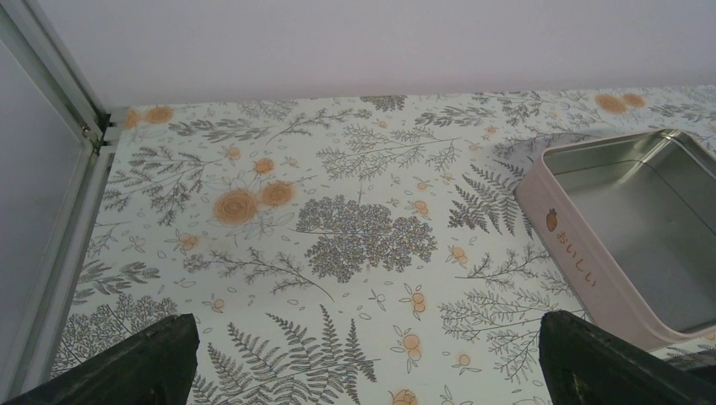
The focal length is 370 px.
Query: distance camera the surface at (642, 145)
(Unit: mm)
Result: 397
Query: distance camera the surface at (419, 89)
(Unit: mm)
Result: 469
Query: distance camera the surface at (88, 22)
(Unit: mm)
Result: 350
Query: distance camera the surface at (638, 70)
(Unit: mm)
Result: 497
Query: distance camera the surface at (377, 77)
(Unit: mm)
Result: 444
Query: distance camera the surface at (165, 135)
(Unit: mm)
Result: 387
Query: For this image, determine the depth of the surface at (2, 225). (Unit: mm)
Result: 303
